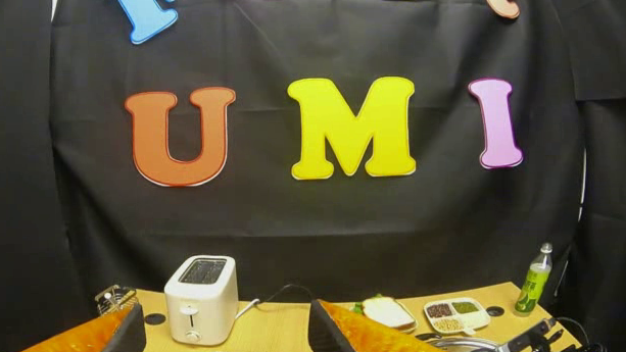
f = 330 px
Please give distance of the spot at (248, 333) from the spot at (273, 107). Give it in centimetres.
63.0
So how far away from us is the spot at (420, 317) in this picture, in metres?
0.667
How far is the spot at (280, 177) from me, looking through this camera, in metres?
0.841
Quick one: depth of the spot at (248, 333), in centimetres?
63.5
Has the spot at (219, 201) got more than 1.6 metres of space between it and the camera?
Nope
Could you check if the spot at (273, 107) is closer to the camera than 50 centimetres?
Nope
